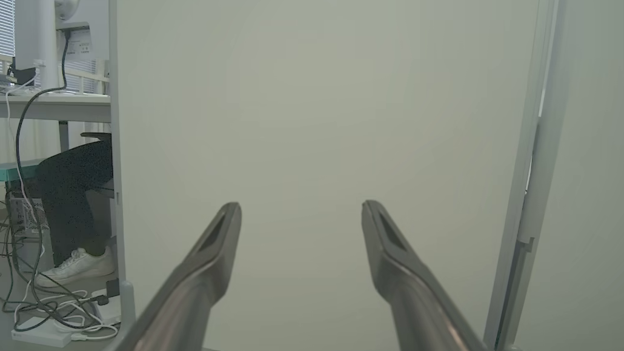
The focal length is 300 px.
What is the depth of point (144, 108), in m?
0.778
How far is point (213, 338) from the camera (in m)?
0.839
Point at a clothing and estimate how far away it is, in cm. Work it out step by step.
Pixel: (73, 171)
Edge pixels: (71, 149), (93, 255)
Size in the image = √((93 − 71)² + (255 − 149)²) = 108 px
Real size ≈ 50.7 cm
Distance = focal length × real size ÷ size in the image = 300 × 50.7 ÷ 108 = 140.8 cm
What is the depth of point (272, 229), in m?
0.753
